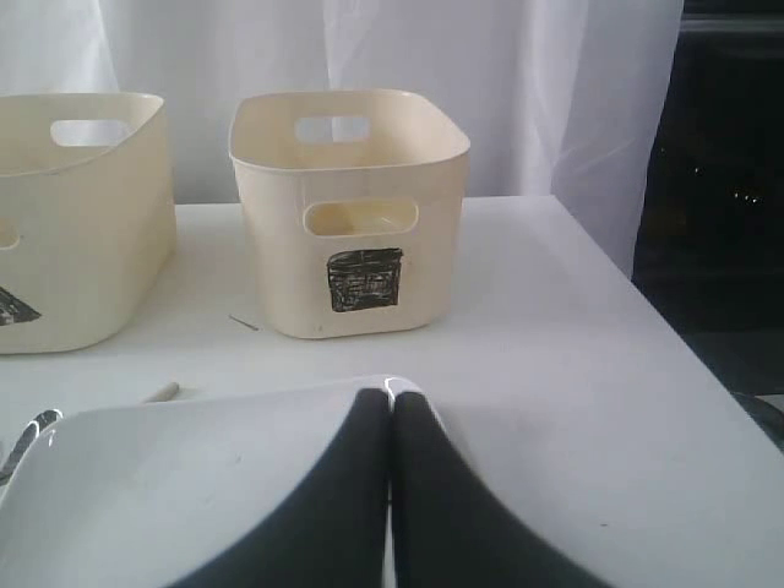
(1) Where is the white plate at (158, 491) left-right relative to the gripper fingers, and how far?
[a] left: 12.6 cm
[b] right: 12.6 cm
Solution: a
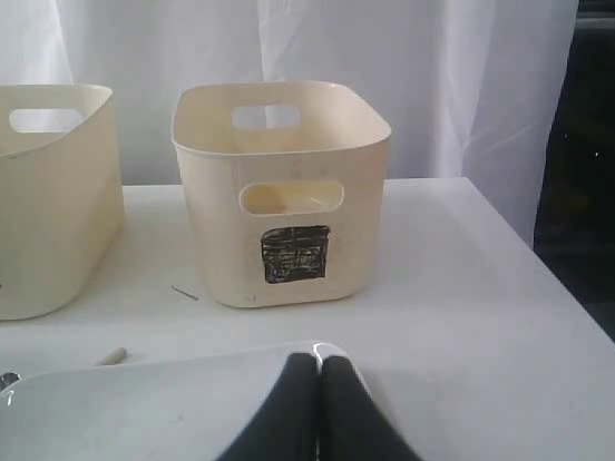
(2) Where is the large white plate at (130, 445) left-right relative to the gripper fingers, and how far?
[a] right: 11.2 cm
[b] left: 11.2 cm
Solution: b
